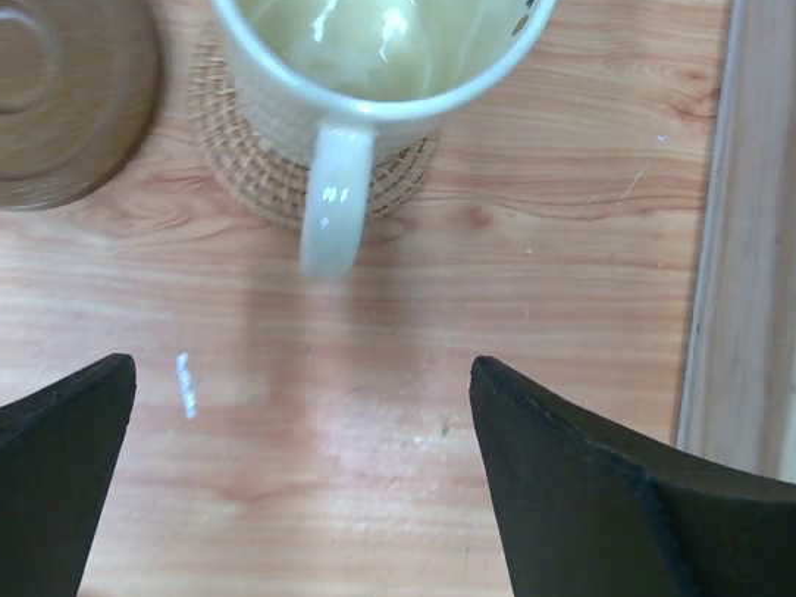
**Question:** To touch the ringed brown disc at <11, 61> and then the cream-beige mug at <356, 43>, should the gripper travel to the right or left?
(A) right
(B) left
**Answer:** A

**Question:** If the ringed brown disc at <11, 61> were moved slightly leftward in the frame, would it get farther from the cream-beige mug at <356, 43> in the image?
(A) no
(B) yes
**Answer:** B

